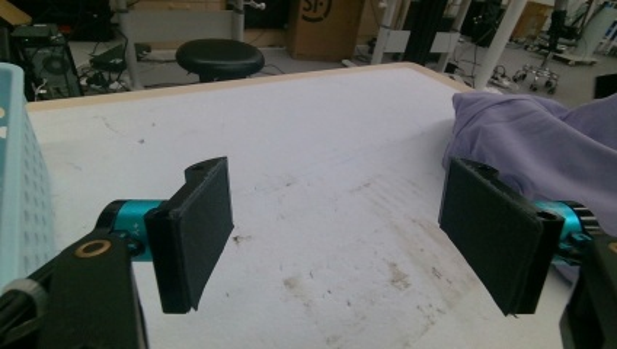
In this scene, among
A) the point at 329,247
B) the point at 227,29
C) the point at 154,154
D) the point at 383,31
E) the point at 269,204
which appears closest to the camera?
the point at 329,247

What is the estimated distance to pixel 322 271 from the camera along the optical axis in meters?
0.215

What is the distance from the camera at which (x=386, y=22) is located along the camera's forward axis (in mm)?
2258

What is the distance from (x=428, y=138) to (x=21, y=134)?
0.381 m

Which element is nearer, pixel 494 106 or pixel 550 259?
pixel 550 259

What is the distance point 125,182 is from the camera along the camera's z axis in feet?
0.840

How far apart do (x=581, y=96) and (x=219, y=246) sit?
3834 mm

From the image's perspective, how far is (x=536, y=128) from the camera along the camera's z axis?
11.23 inches

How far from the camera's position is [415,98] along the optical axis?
1.641ft

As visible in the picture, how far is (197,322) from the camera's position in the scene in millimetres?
176

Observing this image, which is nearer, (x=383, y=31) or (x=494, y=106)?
(x=494, y=106)

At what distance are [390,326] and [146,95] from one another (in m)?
0.361

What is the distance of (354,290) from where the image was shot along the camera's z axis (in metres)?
0.207

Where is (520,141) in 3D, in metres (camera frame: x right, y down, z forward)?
(0.195, -0.030, 0.288)

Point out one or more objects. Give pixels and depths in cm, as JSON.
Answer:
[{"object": "cloth", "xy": [537, 146], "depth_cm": 28.1}]

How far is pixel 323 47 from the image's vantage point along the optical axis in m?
2.593

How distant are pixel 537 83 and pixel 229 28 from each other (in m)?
2.918

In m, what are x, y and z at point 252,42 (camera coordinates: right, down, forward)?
(-0.465, -1.089, 2.610)
